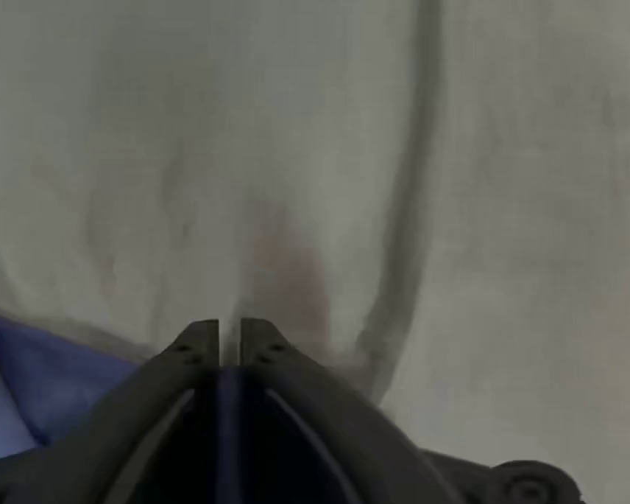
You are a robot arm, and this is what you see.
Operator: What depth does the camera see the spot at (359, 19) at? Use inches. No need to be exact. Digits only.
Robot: 6
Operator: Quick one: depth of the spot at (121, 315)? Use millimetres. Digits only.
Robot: 129
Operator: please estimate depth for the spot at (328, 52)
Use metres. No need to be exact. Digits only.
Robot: 0.15
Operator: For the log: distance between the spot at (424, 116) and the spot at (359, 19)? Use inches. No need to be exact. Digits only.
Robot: 2
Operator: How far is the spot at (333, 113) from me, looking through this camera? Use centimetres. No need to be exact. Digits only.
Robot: 15
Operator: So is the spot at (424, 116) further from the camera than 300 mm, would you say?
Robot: no
